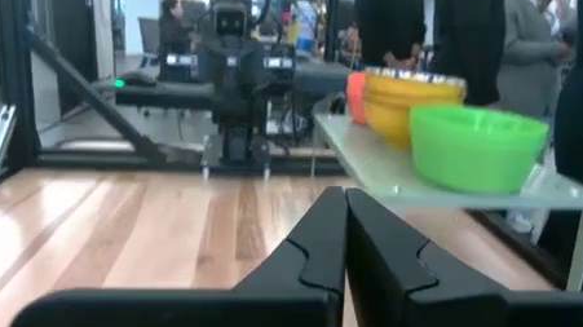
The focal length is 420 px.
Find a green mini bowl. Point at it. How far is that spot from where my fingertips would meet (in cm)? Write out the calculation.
Where the fingertips would meet: at (351, 204), depth ≈ 10.9 cm
Green mini bowl: at (476, 144), depth ≈ 33.3 cm
Forward = object depth - fingertip depth = 33.3 - 10.9 = 22.4 cm
Right of the fingertips ≈ 12.1 cm
Down from the fingertips ≈ -1.0 cm
Straight-line distance = sqrt(forward^2 + right^2 + down^2) = sqrt(22.4^2 + 12.1^2 + (-1.0)^2) = 25.5 cm
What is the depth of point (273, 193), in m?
0.682
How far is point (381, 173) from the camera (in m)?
0.398
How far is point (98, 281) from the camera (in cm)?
42.5
